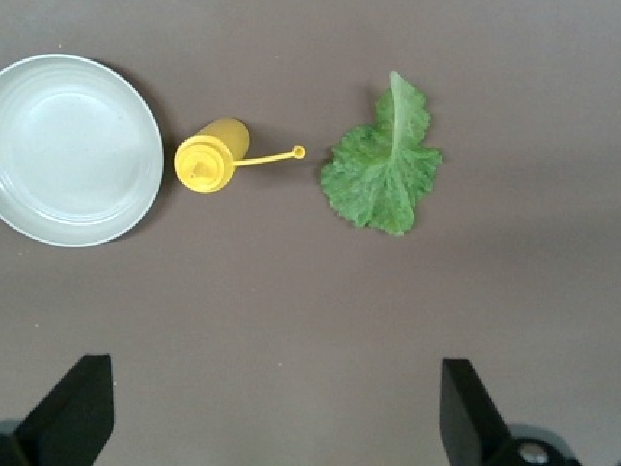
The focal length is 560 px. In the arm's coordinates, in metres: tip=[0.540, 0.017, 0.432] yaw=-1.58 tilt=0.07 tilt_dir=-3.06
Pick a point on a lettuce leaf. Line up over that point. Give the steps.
Lettuce leaf: pixel (381, 162)
Where the gripper would land: (301, 159)
Offset right in the picture ≈ 0.081 m
Offset up in the picture ≈ -0.011 m
Picture right, in the arm's axes = (cos(yaw), sin(yaw)) = (cos(-1.58), sin(-1.58)) = (-0.009, -1.000)
Picture up, in the arm's axes = (-sin(yaw), cos(yaw)) = (1.000, -0.009)
Move = offset right × picture right + offset up × picture up = 0.081 × (-0.009, -1.000) + (-0.011) × (1.000, -0.009) = (-0.012, -0.081) m
Goal = tip + move = (0.540, 0.017) + (-0.012, -0.081) = (0.528, -0.064) m
Distance to move = √((-0.012)² + (-0.081)²) = 0.082 m
Lined up already (within 0.02 m)? 0.082 ≥ 0.02, so no
